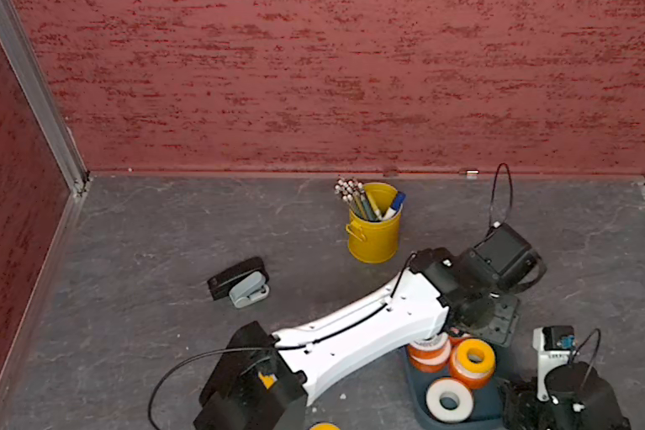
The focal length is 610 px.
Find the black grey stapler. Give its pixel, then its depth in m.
(246, 284), 1.019 m
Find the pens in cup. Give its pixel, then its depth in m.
(351, 190), 0.979 m
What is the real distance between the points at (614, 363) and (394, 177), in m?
0.539
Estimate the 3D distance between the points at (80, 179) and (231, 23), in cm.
49.9
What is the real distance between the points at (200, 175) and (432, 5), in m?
0.566
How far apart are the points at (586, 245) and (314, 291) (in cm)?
51.3
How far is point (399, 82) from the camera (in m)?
1.097
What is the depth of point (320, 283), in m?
1.078
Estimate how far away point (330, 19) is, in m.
0.995
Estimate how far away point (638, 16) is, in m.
0.996
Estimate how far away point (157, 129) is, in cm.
118.8
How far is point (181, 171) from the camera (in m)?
1.262
